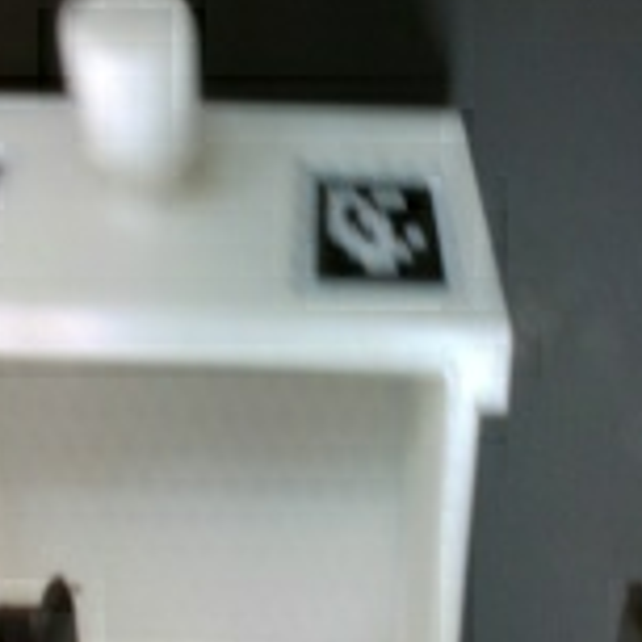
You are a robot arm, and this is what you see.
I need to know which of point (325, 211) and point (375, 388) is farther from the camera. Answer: point (375, 388)
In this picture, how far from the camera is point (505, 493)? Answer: approx. 16.2 cm
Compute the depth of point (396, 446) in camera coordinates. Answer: approx. 15.4 cm
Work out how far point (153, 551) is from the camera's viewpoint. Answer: approx. 16.5 cm
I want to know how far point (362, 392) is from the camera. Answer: approx. 15.0 cm
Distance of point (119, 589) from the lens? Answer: approx. 16.9 cm
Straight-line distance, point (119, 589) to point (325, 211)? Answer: approx. 9.2 cm
